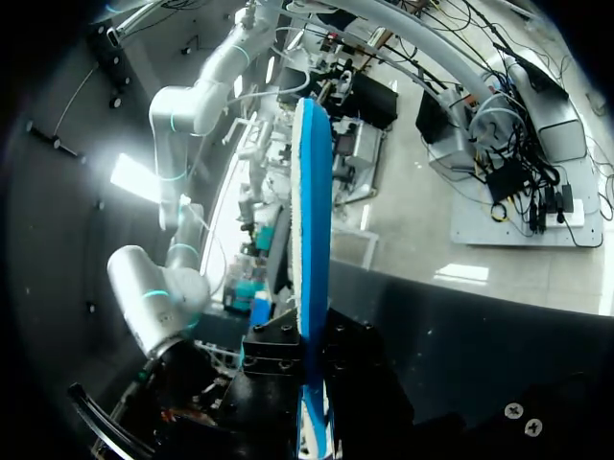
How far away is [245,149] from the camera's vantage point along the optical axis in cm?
131.1

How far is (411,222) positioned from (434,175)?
35.6 centimetres

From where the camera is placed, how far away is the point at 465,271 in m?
0.747

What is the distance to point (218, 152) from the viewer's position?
4409 millimetres

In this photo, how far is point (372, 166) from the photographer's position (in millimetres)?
1817

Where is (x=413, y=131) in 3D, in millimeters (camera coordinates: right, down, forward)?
(835, -862, 1370)

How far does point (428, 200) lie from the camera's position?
1120 mm

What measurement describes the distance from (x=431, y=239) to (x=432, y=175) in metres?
0.425

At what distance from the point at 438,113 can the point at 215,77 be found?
899 mm

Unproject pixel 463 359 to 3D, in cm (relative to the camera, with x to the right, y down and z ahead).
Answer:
(13.3, 11.0, 11.6)

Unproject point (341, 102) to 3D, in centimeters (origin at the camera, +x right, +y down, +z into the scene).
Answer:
(29.4, -140.4, 178.1)

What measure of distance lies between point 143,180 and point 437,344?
8.389 ft

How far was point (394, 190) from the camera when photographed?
1512mm

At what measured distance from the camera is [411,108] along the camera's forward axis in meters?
1.437

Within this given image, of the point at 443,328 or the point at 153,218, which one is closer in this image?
the point at 443,328

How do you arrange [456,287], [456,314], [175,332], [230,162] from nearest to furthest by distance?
[456,314] → [175,332] → [456,287] → [230,162]

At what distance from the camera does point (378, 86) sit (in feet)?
5.275

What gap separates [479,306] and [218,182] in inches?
209.21

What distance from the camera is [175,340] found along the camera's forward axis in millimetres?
213

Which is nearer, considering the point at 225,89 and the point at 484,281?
the point at 225,89

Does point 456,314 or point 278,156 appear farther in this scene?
point 278,156

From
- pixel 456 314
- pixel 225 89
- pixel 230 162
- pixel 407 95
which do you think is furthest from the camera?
pixel 230 162

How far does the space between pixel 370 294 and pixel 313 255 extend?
254mm
